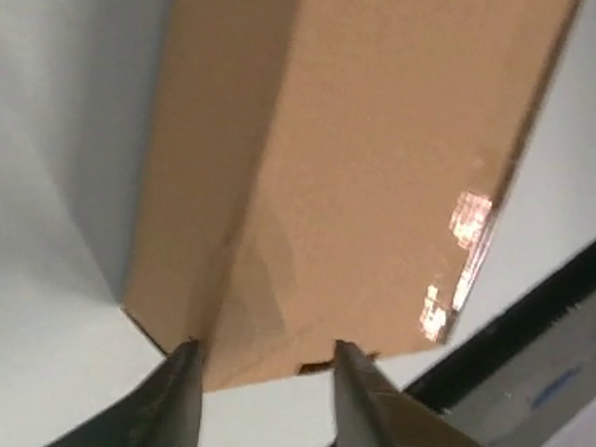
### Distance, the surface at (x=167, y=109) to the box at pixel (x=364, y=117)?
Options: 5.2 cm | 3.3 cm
5.2 cm

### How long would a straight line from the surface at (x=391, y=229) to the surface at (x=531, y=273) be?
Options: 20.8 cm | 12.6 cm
20.8 cm

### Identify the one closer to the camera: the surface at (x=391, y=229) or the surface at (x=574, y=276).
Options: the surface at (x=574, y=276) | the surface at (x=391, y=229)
the surface at (x=391, y=229)

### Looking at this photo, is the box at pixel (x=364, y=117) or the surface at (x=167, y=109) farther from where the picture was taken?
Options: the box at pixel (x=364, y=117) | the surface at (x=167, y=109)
the surface at (x=167, y=109)

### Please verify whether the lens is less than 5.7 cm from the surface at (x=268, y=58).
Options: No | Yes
No

